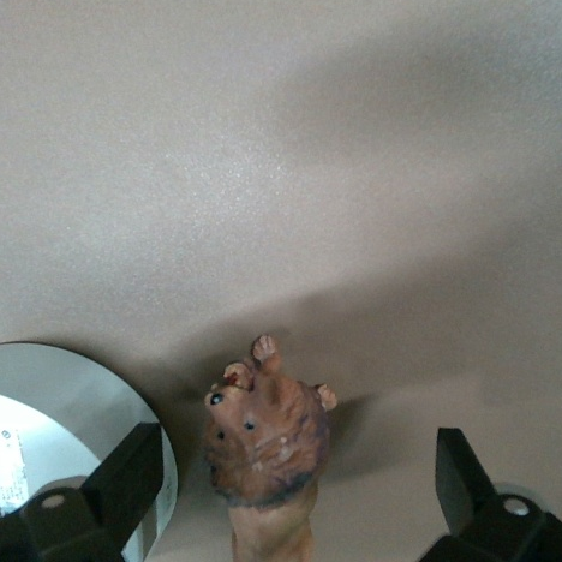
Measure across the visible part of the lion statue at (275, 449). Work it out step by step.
Actual size ≈ 3.3 cm
Endpoints: (202, 446), (328, 452)
Size in the image = √((328 - 202)² + (452 - 446)²) = 126 px
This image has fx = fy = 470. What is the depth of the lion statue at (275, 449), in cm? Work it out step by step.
Depth = focal length · actual size / size in the image = 470 · 3.3 / 126 = 12.3 cm
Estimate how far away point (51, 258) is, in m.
0.180
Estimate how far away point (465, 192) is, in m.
0.161
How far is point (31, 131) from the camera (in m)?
0.167
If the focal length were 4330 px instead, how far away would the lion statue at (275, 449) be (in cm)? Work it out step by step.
Depth = focal length · actual size / size in the image = 4330 · 3.3 / 126 = 113.4 cm
